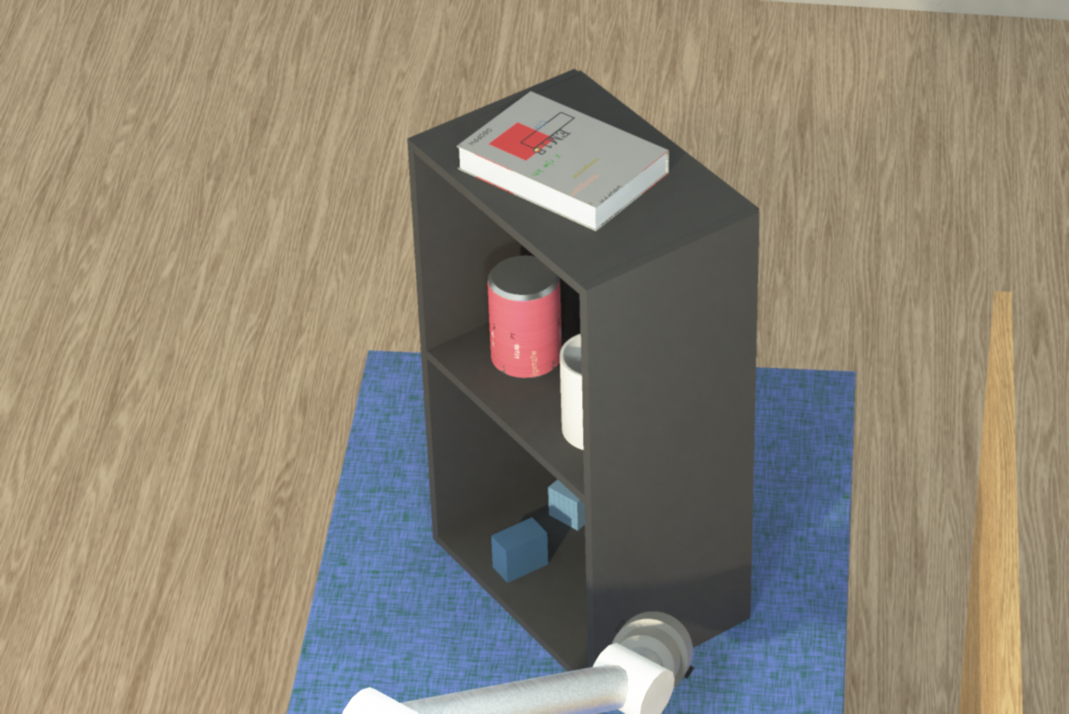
Input: Let me know the depth of the point at x=623, y=422. Give it in meters.
Output: Approx. 3.07 m
Input: Which is the far one, the book near x=563, y=160 or the point at x=784, y=211?
Output: The point at x=784, y=211
Input: which one is more distant the point at x=650, y=160 or the point at x=6, y=476
Output: The point at x=6, y=476
Input: How far is the can near x=524, y=317 from where the picture was taken? Give it in meters.
Output: Approx. 3.20 m
Input: Estimate the camera's range to the block near x=519, y=549. Give it in meters.
Output: Approx. 3.38 m
